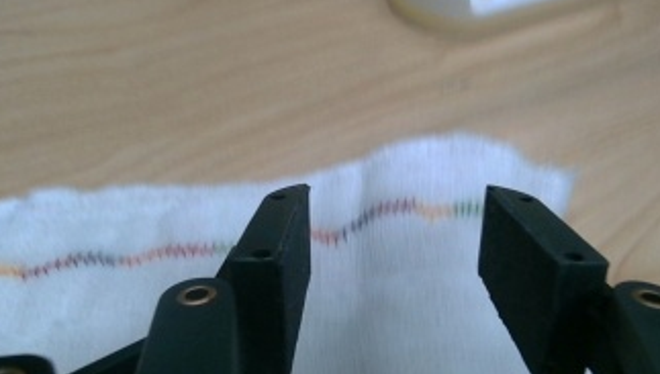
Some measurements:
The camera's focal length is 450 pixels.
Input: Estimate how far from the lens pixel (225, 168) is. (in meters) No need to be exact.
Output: It's 0.17 meters away.
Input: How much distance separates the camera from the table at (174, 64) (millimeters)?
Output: The camera is 200 millimeters from the table at (174, 64).
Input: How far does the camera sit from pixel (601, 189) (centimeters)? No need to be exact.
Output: Roughly 16 centimeters.
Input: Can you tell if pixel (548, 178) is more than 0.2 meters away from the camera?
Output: no
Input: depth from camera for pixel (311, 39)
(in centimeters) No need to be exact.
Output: Depth: 21 centimeters.
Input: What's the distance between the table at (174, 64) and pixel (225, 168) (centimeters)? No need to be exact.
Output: Just about 7 centimeters.
